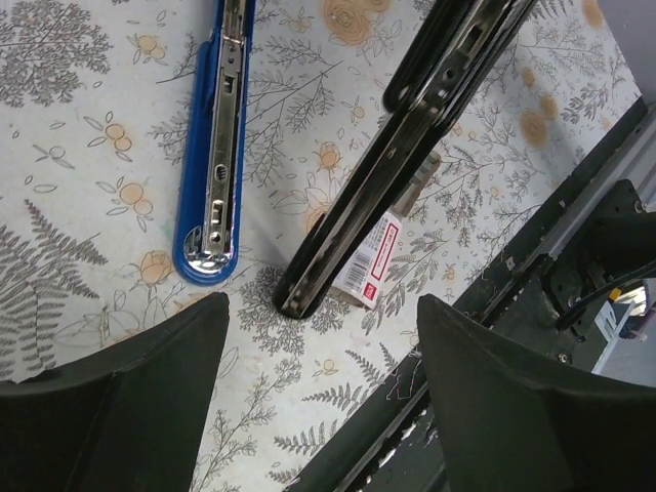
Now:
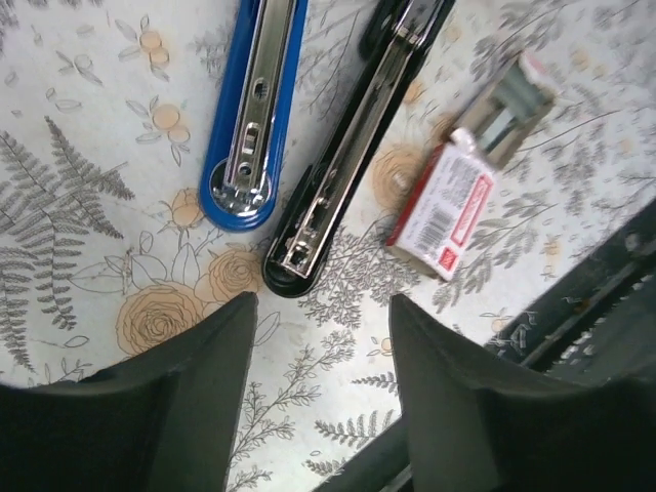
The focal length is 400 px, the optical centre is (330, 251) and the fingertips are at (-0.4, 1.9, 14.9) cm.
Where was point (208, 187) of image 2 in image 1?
[181, 252]
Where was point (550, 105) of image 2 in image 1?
[438, 163]
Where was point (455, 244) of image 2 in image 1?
[375, 278]
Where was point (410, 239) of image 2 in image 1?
[340, 278]
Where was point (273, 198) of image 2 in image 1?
[235, 256]
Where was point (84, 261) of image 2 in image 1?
[65, 321]
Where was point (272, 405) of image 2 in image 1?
[236, 427]
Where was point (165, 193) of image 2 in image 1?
[134, 256]
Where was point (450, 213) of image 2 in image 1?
[369, 255]
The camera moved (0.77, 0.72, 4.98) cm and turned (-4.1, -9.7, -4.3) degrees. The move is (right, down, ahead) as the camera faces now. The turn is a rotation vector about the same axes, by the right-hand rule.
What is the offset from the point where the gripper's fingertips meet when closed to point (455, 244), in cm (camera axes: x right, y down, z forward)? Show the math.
Same point in image 1: (375, 278)
Lens distortion: small
Corrected for the turn = (375, 278) rotated by (4.1, 9.7, 4.3) degrees = (444, 256)
Shift in y = 256 - 244 = 12 px
Pixels from centre = 256 - 251 = 5 px
Depth = (focal length * move down - pixels from centre * move ahead) / shift = (400 * 0.72 - 5 * 4.98) / 12 = (288 - 24.9) / 12 = 263.1 / 12 = 21.9 cm
Right of the camera = (x - centre x) * depth / focal length = (455 - 330) * 21.9 / 400 = 6.8 cm
Down from the camera = (y - centre y) * depth / focal length = (244 - 251) * 21.9 / 400 = -0.4 cm
Offset = (right, down, depth) - fingertips = (6.8, -0.4, 21.9) - (-0.4, 1.9, 14.9) = (7.2, -2.3, 7.0) cm
Between the fingers? no
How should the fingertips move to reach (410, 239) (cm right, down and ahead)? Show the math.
Same point in image 1: (340, 278)
Lens distortion: small
Corrected for the turn = (340, 278) rotated by (4.1, 9.7, 4.3) degrees = (408, 253)
Shift in y = 253 - 239 = 14 px
Pixels from centre = 253 - 251 = 2 px
Depth = (focal length * move down - pixels from centre * move ahead) / shift = (400 * 0.72 - 2 * 4.98) / 14 = (288 - 9.96) / 14 = 278.04 / 14 = 19.9 cm
Right of the camera = (x - centre x) * depth / focal length = (410 - 330) * 19.9 / 400 = 4.0 cm
Down from the camera = (y - centre y) * depth / focal length = (239 - 251) * 19.9 / 400 = -0.6 cm
Offset = (right, down, depth) - fingertips = (4.0, -0.6, 19.9) - (-0.4, 1.9, 14.9) = (4.4, -2.5, 5.0) cm
Between the fingers? no
